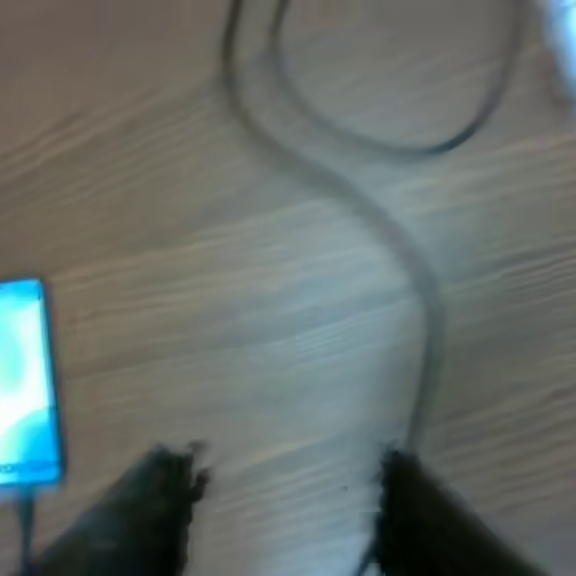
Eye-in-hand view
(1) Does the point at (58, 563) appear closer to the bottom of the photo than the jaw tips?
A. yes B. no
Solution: A.
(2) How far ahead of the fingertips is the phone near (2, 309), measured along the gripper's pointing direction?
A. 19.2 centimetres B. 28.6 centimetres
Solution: B.
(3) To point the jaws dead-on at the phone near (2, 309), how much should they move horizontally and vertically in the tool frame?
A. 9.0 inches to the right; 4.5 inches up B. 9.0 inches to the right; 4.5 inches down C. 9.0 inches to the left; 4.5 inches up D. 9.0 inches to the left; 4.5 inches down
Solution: D.
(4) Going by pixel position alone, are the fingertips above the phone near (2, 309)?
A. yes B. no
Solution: B.
